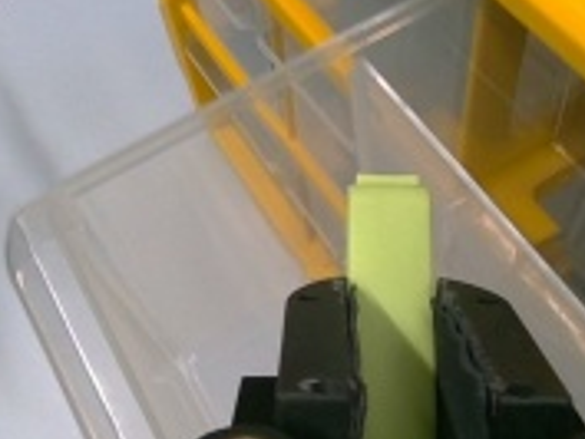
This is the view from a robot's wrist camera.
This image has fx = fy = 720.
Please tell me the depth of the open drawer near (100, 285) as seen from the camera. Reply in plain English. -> The open drawer near (100, 285) has a depth from the camera of 13.1 cm.
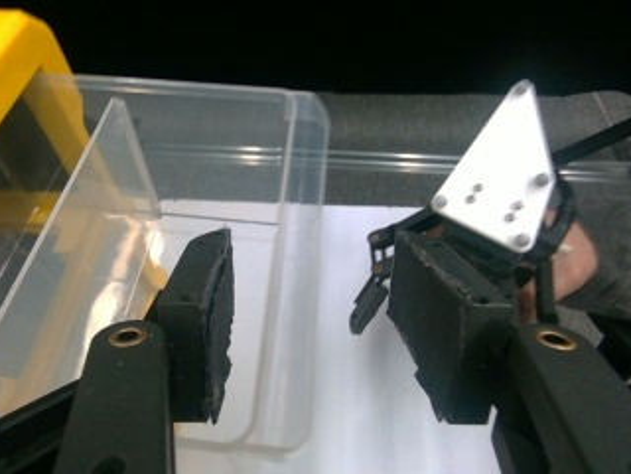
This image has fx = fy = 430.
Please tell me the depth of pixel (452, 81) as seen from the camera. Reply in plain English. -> Pixel (452, 81) has a depth from the camera of 141.8 cm.
